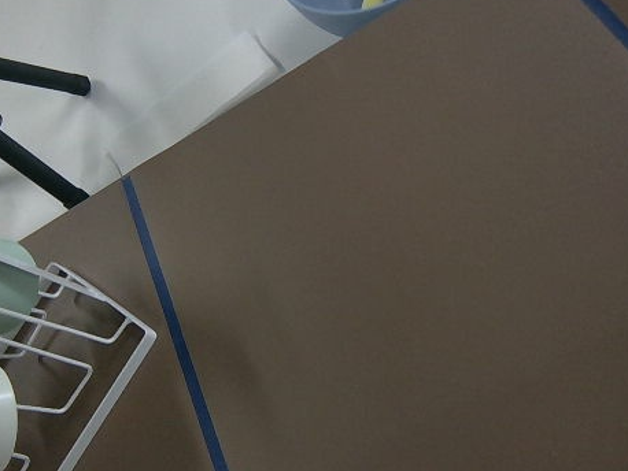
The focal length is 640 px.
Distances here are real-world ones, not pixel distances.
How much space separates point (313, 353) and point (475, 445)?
0.13 metres

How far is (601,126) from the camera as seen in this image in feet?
1.44

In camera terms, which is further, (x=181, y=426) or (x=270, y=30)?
(x=270, y=30)

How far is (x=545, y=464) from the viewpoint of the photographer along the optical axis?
37.7cm

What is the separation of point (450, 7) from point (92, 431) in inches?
17.23

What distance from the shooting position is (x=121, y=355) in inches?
19.84

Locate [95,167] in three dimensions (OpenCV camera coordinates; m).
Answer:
(-0.251, -0.078, 0.736)

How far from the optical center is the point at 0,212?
76.1 cm

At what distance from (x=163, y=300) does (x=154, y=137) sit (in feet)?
0.88

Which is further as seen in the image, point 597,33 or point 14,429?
point 597,33

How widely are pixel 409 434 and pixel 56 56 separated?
0.68 meters

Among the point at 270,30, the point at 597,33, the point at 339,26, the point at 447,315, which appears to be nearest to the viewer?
the point at 447,315

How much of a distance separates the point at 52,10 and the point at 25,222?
31.6 cm

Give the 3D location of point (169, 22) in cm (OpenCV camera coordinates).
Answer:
(-17.4, -25.7, 77.9)

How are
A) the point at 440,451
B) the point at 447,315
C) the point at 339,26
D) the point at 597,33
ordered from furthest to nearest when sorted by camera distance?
the point at 339,26 → the point at 597,33 → the point at 447,315 → the point at 440,451

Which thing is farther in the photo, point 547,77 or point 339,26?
point 339,26

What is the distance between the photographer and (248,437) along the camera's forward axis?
449mm

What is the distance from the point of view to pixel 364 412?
0.43 metres

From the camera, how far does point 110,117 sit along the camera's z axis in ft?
2.48

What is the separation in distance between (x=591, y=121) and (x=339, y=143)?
0.604ft

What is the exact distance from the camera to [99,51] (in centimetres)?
80.4

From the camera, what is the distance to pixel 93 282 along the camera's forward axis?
1.794 feet

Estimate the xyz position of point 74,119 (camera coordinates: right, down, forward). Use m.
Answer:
(-0.289, -0.140, 0.777)
